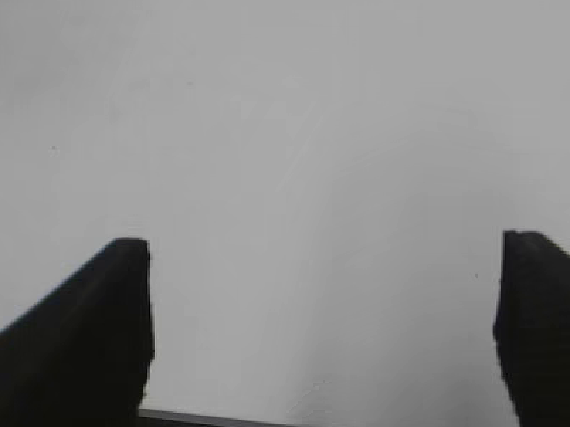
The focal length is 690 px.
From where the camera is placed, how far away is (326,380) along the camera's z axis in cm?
34.9

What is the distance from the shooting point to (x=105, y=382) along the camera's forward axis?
0.10 meters

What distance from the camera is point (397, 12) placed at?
1.546 ft

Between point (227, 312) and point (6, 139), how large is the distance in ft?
0.58

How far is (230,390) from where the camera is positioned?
0.35 metres

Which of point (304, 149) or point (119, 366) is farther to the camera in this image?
point (304, 149)

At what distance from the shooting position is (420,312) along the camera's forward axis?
1.194ft

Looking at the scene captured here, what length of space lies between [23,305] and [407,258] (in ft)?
0.66

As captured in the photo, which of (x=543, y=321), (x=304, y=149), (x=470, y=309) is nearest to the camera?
(x=543, y=321)

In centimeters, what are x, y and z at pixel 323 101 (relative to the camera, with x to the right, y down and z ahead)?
(2.4, -7.1, 43.5)

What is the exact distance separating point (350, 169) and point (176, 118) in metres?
0.11

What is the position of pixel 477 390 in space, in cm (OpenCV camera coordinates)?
(9.3, 8.6, 34.4)

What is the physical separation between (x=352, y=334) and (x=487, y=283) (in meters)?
0.08

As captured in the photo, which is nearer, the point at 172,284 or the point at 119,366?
the point at 119,366

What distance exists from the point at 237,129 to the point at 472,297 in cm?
17.0

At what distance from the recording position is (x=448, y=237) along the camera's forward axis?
1.262 feet

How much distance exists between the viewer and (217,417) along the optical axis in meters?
0.34

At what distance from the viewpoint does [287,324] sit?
364 mm

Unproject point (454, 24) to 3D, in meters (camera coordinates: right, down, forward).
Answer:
(0.117, -0.130, 0.463)

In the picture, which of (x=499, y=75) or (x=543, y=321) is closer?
(x=543, y=321)

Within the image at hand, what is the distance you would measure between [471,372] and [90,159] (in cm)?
24.5

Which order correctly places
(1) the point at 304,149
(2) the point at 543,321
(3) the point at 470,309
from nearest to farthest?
(2) the point at 543,321 → (3) the point at 470,309 → (1) the point at 304,149

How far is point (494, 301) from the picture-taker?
366mm
